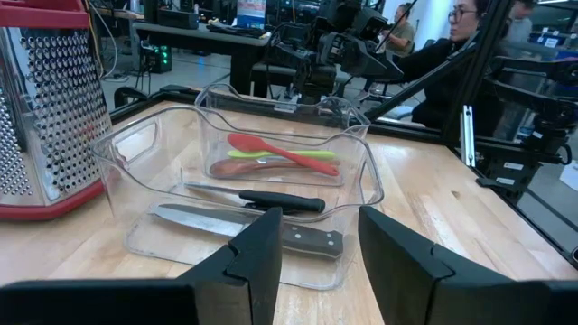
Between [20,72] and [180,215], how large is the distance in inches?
7.57

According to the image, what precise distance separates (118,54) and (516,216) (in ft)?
17.946

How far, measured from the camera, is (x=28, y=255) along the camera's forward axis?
0.867ft

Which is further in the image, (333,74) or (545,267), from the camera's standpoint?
(333,74)

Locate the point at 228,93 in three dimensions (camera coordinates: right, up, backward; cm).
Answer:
(-17.7, 20.6, -83.3)

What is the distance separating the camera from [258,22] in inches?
45.77

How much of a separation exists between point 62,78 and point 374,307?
1.229 ft

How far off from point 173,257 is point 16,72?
0.699 ft

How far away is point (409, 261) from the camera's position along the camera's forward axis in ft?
0.223

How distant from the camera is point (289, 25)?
74.6 cm

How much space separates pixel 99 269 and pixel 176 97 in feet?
1.849

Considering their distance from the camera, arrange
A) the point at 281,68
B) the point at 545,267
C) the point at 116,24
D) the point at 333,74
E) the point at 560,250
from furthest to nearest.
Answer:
the point at 116,24
the point at 281,68
the point at 333,74
the point at 560,250
the point at 545,267

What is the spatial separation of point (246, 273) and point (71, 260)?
288 mm

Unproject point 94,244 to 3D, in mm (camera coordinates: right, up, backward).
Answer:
(-194, -77, -286)

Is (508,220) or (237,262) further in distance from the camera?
(508,220)

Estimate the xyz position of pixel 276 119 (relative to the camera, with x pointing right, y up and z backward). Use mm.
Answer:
(-36, 114, -723)

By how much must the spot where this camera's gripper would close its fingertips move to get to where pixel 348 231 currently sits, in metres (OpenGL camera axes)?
(0.060, -0.063, -0.254)

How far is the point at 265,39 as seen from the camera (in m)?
1.059

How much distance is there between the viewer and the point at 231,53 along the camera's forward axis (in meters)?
1.053

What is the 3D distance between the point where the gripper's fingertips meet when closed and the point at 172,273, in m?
0.215

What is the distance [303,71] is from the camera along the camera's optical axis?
68.9cm

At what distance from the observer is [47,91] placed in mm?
276

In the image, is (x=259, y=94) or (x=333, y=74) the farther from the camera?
(x=259, y=94)

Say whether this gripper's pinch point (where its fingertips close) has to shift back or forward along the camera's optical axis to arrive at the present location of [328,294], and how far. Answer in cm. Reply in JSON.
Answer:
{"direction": "forward", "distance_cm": 16.3}

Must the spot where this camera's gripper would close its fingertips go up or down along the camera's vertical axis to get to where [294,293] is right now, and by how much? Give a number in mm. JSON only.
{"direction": "down", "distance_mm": 99}

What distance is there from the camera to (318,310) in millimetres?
256

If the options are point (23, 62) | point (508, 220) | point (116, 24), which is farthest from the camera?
point (116, 24)
